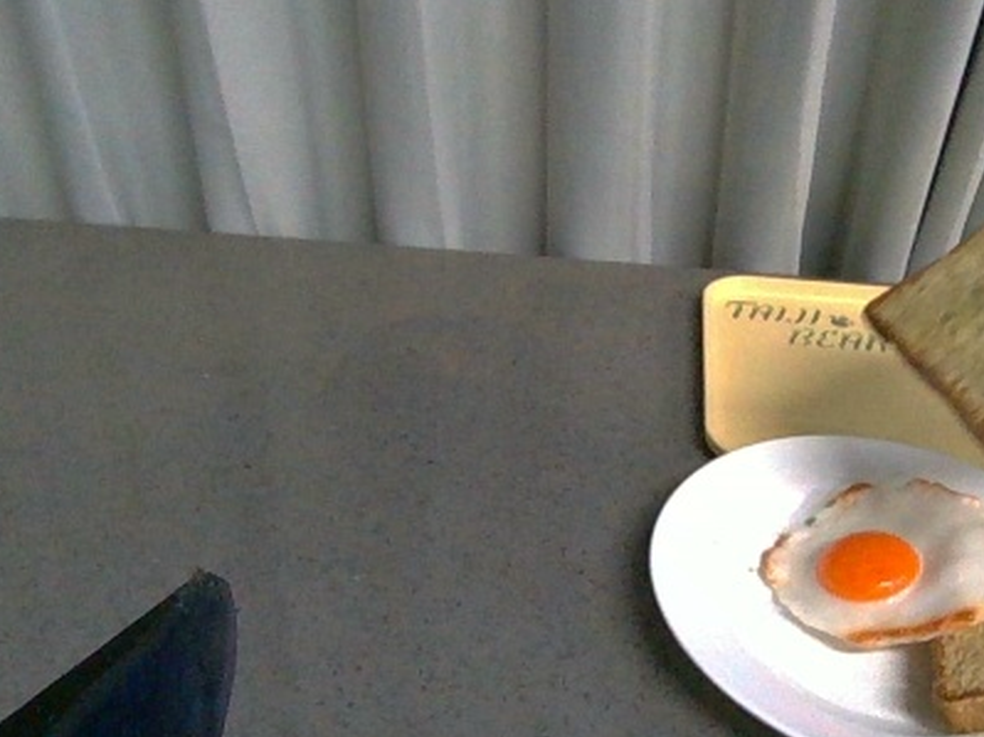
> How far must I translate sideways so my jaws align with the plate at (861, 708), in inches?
right: 4.7
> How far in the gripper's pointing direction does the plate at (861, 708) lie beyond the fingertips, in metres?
0.194
